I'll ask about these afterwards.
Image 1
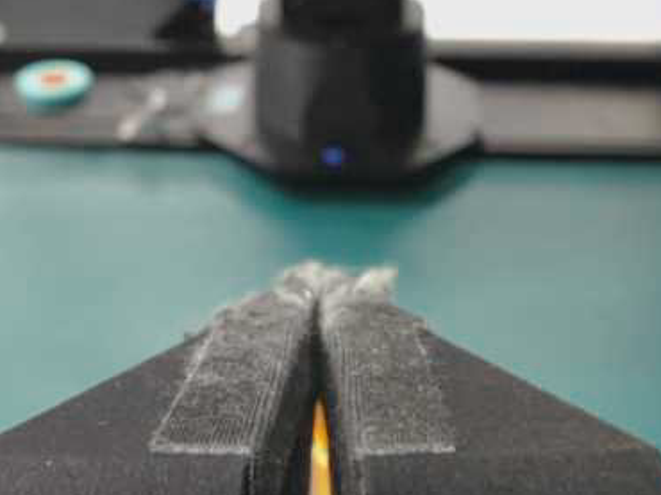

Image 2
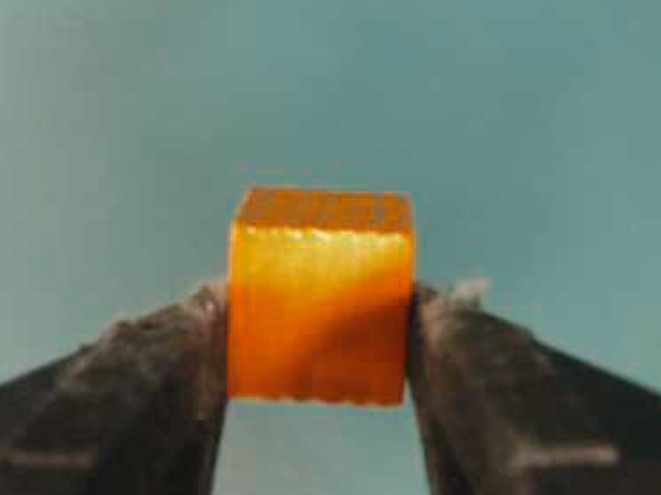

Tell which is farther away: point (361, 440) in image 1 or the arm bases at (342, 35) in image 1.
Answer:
the arm bases at (342, 35) in image 1
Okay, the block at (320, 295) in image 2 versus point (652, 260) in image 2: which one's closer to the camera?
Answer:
the block at (320, 295) in image 2
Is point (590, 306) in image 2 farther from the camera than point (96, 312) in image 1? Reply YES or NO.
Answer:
NO
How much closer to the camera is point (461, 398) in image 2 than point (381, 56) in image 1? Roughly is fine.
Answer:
62 cm
